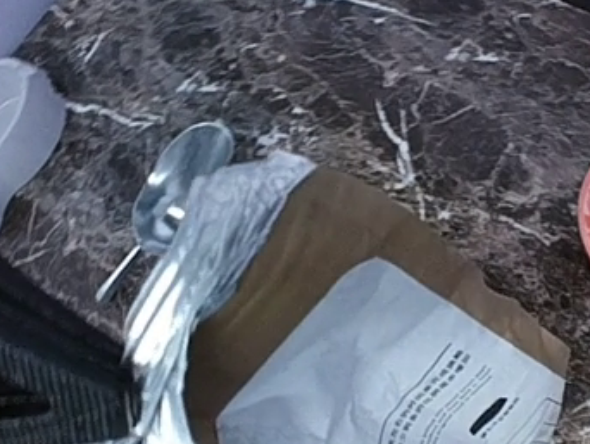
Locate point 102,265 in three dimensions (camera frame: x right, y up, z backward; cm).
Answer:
(-17.0, -3.9, -50.3)

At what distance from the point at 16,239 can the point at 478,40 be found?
0.473m

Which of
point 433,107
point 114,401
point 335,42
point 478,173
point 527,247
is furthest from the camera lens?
point 335,42

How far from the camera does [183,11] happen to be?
587 mm

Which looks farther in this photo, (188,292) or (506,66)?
(506,66)

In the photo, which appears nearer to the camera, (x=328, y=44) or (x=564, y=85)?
(x=564, y=85)

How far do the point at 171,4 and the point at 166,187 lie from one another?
0.794 feet

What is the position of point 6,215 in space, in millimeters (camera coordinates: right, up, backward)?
(-301, 6, -566)

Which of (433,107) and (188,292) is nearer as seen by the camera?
(188,292)

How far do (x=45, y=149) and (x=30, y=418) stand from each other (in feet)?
1.698

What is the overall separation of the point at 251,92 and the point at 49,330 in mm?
434

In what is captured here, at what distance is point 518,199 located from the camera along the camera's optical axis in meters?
0.408

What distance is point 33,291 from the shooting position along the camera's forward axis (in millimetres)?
109

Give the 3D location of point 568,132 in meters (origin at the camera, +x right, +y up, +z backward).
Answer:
(0.207, 0.067, -0.412)

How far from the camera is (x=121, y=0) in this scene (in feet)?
2.060

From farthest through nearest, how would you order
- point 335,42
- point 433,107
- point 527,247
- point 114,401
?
point 335,42 → point 433,107 → point 527,247 → point 114,401

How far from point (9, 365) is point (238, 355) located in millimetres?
47

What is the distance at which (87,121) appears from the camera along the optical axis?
573mm

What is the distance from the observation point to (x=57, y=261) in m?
0.521

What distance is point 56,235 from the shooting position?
53.3cm

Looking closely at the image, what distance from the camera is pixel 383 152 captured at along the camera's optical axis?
45.5 cm

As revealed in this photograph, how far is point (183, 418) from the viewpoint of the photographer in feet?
0.351

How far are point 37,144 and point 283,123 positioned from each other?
0.260 metres
